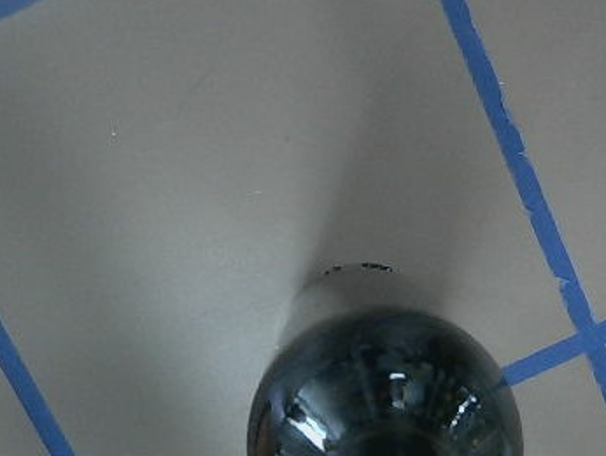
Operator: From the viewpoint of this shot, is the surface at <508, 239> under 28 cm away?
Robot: Nope
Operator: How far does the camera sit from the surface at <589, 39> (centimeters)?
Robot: 34.9 cm
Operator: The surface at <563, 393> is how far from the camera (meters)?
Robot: 0.362 m
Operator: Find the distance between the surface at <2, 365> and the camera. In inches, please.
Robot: 14.3 in
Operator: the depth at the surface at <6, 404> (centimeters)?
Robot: 36.5 cm
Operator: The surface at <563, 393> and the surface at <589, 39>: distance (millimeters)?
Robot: 156 mm
